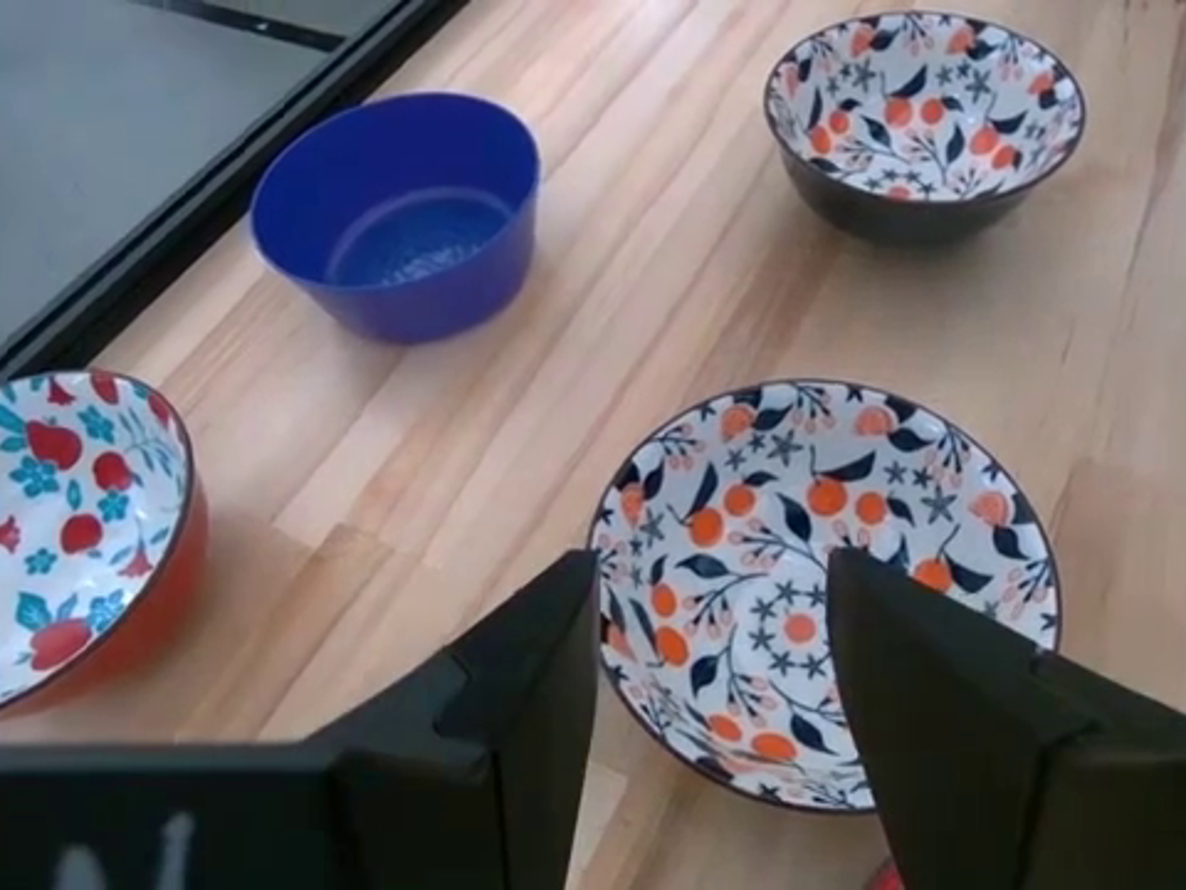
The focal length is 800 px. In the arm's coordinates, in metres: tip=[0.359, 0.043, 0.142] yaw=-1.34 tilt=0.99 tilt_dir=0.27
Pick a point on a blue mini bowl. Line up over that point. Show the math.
Blue mini bowl: pixel (396, 196)
Where the gripper would land: (718, 775)
Gap right in the image ≈ -0.137 m
Gap up in the image ≈ 0.270 m
Image right, in the arm's axes = (cos(yaw), sin(yaw)) = (cos(-1.34), sin(-1.34)) = (0.229, -0.973)
Image up, in the arm's axes = (-sin(yaw), cos(yaw)) = (0.973, 0.229)
Move = gap right × image right + gap up × image up = -0.137 × (0.229, -0.973) + 0.270 × (0.973, 0.229) = (0.231, 0.195) m
Target = tip + move = (0.359, 0.043) + (0.231, 0.195) = (0.590, 0.238) m
Distance to move = √(0.231² + 0.195²) = 0.302 m
Lined up before the move (within 0.02 m)? 0.302 ≥ 0.02, so no
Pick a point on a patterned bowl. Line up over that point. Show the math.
Patterned bowl: pixel (922, 102)
Where the gripper would land: (718, 775)
Gap right in the image ≈ 0.106 m
Gap up in the image ≈ 0.286 m
Image right, in the arm's axes = (cos(yaw), sin(yaw)) = (cos(-1.34), sin(-1.34)) = (0.229, -0.973)
Image up, in the arm's axes = (-sin(yaw), cos(yaw)) = (0.973, 0.229)
Move = gap right × image right + gap up × image up = 0.106 × (0.229, -0.973) + 0.286 × (0.973, 0.229) = (0.303, -0.038) m
Target = tip + move = (0.359, 0.043) + (0.303, -0.038) = (0.662, 0.005) m
Distance to move = √(0.303² + (-0.038)²) = 0.305 m
Lined up before the move (within 0.02 m)? 0.305 ≥ 0.02, so no
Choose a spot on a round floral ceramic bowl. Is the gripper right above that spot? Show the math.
Round floral ceramic bowl: pixel (28, 510)
Where the gripper would land: (718, 775)
Gap right in the image ≈ -0.240 m
Gap up in the image ≈ 0.102 m
Image right, in the arm's axes = (cos(yaw), sin(yaw)) = (cos(-1.34), sin(-1.34)) = (0.229, -0.973)
Image up, in the arm's axes = (-sin(yaw), cos(yaw)) = (0.973, 0.229)
Move = gap right × image right + gap up × image up = -0.240 × (0.229, -0.973) + 0.102 × (0.973, 0.229) = (0.044, 0.257) m
Target = tip + move = (0.359, 0.043) + (0.044, 0.257) = (0.403, 0.300) m
Distance to move = √(0.044² + 0.257²) = 0.261 m
Lined up (within 0.02 m)? 0.261 ≥ 0.02, so no
